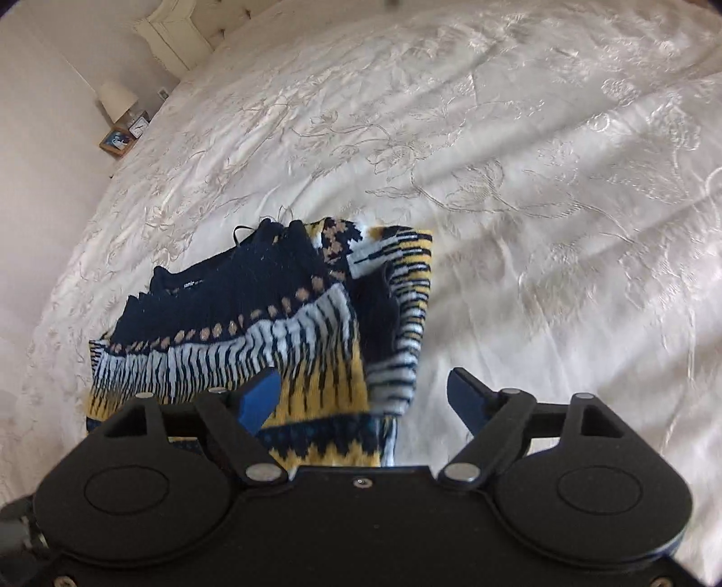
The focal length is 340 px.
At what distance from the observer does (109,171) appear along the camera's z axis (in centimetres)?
144.1

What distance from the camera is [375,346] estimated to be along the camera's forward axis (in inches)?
8.16

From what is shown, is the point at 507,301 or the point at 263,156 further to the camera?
the point at 263,156

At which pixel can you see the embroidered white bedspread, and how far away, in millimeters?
[518,158], 237 millimeters

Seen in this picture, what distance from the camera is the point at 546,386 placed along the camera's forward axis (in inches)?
6.39

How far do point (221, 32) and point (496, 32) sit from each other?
4.803ft

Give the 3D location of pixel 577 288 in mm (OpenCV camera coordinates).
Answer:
(128, -6, 173)

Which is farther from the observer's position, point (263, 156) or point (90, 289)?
point (90, 289)

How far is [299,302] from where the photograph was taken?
24.9cm

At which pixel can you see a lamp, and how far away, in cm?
(118,100), 125.3 cm

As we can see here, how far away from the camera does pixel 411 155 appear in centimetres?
29.7

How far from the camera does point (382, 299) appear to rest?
226 mm

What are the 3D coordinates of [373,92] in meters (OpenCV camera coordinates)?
(0.012, -0.281, 0.399)

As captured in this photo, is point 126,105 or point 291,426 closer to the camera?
point 291,426

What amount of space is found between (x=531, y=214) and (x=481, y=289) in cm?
6.8

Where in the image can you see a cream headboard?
(176, 32)

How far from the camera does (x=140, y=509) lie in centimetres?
4.0

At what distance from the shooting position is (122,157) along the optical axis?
1419 millimetres

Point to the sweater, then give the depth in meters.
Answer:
(270, 325), 0.249 meters

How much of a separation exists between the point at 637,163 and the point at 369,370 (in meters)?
0.246

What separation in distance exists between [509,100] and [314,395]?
0.332 meters
